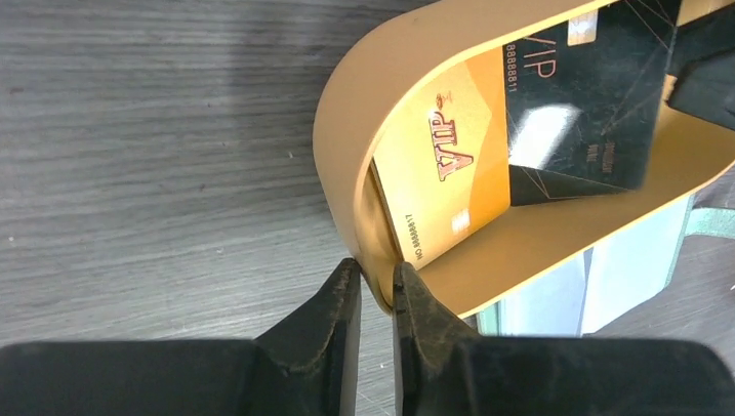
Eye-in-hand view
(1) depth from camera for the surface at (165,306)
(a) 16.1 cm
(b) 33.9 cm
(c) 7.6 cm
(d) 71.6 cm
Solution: a
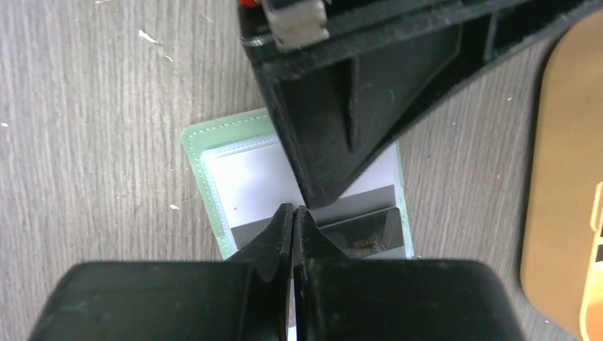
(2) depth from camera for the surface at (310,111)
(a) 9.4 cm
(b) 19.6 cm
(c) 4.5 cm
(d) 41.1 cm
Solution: a
